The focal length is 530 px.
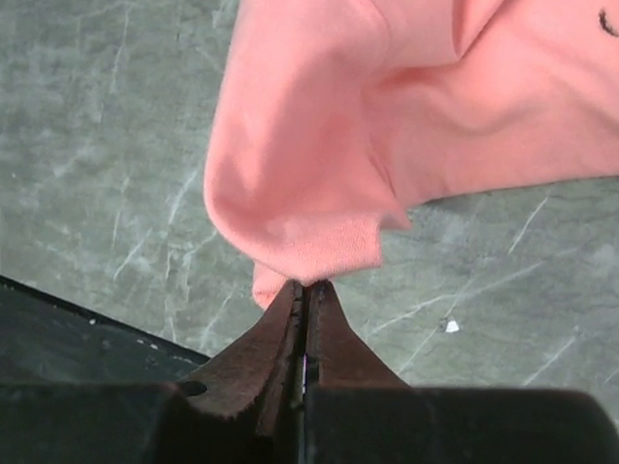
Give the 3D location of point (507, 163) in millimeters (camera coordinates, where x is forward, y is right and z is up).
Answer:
(227, 87, 30)

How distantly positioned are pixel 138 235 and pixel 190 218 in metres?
0.04

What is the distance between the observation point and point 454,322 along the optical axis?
263 mm

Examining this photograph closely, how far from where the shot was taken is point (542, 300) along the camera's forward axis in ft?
0.80

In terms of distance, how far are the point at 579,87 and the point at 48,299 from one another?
14.04 inches

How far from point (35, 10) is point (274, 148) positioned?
229 millimetres

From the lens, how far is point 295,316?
0.11 m

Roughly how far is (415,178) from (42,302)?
0.29 meters

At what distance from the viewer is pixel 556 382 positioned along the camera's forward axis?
0.825 feet

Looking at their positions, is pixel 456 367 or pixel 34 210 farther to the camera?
pixel 34 210

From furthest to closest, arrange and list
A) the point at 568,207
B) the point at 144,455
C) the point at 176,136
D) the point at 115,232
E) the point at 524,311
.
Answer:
the point at 115,232, the point at 176,136, the point at 524,311, the point at 568,207, the point at 144,455

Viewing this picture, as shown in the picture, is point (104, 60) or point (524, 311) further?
point (104, 60)

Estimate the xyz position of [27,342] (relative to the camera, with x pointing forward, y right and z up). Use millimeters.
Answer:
(393, -209, -81)

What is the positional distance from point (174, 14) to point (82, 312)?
21.2 centimetres

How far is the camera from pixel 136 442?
0.03 meters

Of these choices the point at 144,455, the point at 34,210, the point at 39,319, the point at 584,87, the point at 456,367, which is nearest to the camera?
the point at 144,455

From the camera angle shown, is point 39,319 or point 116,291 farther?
point 39,319

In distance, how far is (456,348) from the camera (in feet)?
0.88

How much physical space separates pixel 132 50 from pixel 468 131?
18.7 cm

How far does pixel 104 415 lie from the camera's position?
33 mm

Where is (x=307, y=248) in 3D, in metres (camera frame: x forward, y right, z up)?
(0.155, 0.000, -0.005)

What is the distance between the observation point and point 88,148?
0.32 meters

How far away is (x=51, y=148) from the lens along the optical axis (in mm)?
334
